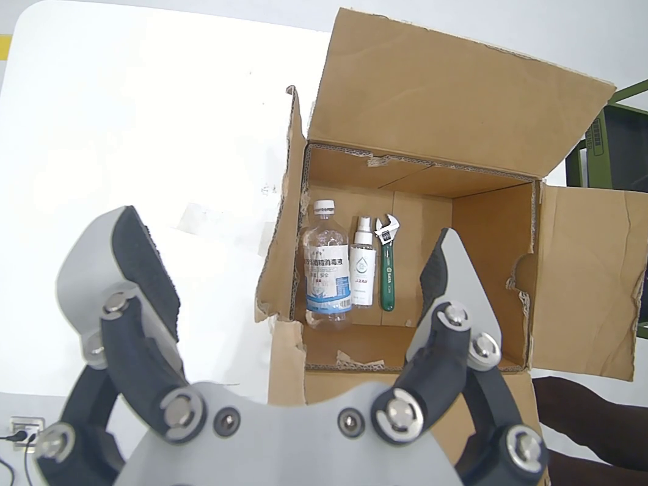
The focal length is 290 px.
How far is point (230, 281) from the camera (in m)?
0.440
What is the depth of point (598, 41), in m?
1.429
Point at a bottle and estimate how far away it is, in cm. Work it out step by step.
Pixel: (325, 241)
Endpoints: (322, 200), (329, 325)
Size in pixels = √((329 - 322)² + (325 - 200)²) = 125 px
Physical size ≈ 17.4 cm
Depth = focal length × physical size / size in pixels = 290 × 17.4 / 125 = 40.4 cm
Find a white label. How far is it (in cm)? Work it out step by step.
Pixel: (328, 293)
Endpoints: (326, 246), (329, 313)
Size in pixels = √((329 - 326)² + (313 - 246)²) = 67 px
Physical size ≈ 9.0 cm
Depth = focal length × physical size / size in pixels = 290 × 9.0 / 67 = 39.0 cm
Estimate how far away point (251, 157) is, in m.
0.459
